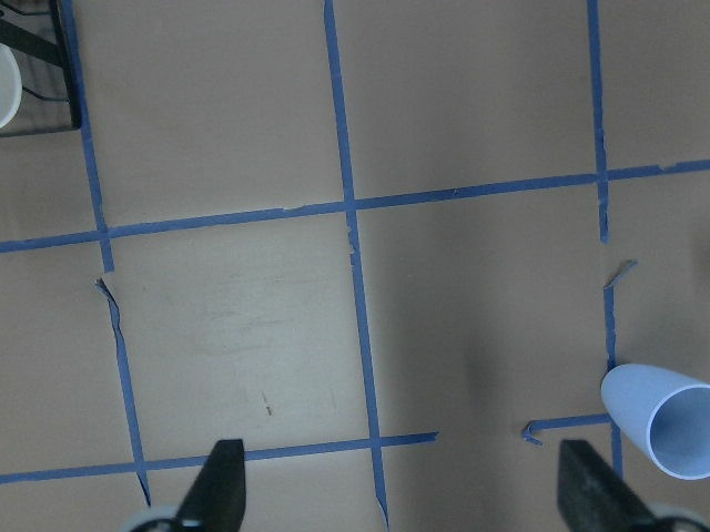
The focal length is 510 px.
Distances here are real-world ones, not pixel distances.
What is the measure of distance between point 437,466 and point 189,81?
0.444m

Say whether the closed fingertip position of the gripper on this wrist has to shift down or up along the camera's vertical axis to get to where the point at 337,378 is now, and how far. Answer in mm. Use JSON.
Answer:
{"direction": "down", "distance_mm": 52}

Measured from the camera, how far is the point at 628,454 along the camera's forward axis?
0.516m

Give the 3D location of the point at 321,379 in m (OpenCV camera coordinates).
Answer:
(-0.036, 0.110, 0.509)

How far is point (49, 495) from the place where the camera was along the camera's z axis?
20.64 inches

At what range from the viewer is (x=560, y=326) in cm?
50.1

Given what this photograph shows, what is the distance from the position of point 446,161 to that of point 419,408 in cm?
24.3

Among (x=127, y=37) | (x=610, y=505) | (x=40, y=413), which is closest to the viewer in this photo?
(x=610, y=505)

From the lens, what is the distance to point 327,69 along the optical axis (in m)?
0.477

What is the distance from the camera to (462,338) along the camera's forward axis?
50.3 cm

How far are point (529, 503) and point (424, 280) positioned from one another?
0.253 meters

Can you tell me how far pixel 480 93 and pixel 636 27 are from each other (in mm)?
153

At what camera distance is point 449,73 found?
47.7cm

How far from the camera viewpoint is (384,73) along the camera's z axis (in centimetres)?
47.7

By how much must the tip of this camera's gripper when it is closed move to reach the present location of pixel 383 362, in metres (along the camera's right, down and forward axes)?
(0.012, 0.036, 0.346)

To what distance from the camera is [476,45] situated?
47.4cm

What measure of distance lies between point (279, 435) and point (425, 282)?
0.212 m

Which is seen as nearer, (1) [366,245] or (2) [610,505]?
(2) [610,505]

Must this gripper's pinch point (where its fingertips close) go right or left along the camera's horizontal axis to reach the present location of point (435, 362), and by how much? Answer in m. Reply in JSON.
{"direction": "right", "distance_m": 0.064}

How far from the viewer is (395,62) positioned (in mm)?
476

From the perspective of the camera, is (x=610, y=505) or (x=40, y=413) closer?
(x=610, y=505)

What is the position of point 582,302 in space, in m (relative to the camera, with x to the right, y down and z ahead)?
(0.218, 0.033, 0.499)

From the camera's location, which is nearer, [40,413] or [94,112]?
[94,112]

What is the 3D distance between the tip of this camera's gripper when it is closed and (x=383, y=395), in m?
0.357

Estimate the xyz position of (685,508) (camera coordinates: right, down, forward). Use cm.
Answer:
(33.4, 24.5, 52.2)

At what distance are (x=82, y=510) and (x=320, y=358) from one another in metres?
0.293

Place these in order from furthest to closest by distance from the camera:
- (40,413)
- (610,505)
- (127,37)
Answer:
(40,413)
(127,37)
(610,505)
